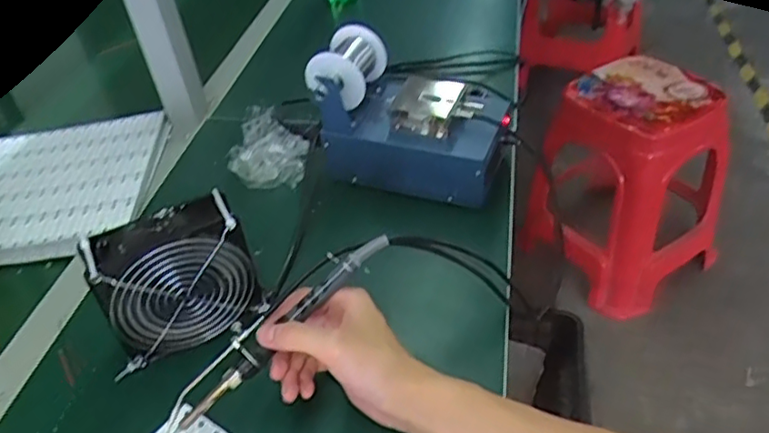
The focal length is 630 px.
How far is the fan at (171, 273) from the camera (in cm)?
51.2
